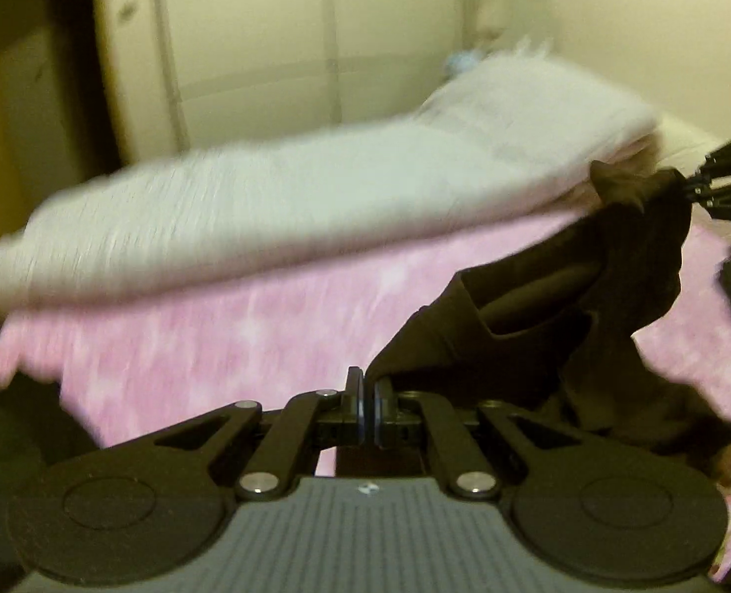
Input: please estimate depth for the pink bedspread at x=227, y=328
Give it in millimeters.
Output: 544 millimeters.
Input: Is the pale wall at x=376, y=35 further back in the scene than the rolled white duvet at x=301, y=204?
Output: Yep.
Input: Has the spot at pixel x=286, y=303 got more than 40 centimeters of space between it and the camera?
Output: Yep.
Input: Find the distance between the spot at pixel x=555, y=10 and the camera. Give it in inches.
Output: 39.1 inches.
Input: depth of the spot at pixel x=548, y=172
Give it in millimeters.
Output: 736 millimeters.
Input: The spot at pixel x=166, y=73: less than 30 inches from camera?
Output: Nope.
